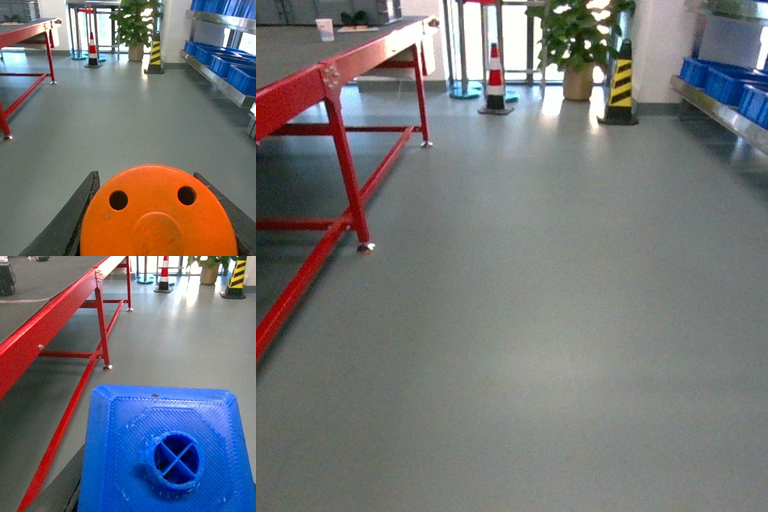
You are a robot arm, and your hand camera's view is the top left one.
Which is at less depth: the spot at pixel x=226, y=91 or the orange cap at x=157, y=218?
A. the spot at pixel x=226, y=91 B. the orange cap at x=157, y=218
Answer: B. the orange cap at x=157, y=218
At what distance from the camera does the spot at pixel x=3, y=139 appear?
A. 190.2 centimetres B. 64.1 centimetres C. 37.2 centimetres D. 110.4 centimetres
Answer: A. 190.2 centimetres
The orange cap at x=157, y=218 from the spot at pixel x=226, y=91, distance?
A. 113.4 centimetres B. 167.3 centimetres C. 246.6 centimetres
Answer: C. 246.6 centimetres
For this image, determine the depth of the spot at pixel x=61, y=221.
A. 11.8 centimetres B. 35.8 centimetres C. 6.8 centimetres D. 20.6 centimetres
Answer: C. 6.8 centimetres
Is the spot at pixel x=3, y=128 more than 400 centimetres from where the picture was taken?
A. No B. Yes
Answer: A. No
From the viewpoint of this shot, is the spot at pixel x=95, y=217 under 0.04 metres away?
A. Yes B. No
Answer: B. No
